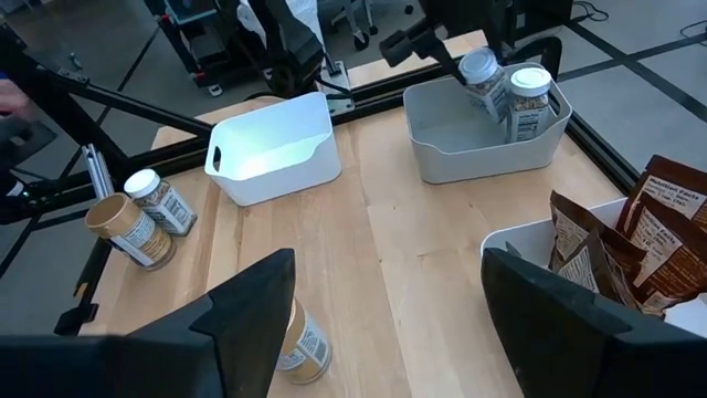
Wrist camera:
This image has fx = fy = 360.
the white-topped jar @ <531, 79> left or right of hand: Right.
the white-topped jar @ <531, 79> vertical offset from gripper line, tool frame: Up by 4.3 centimeters.
the white-topped jar @ <531, 79> depth from viewpoint: 42.7 centimeters.
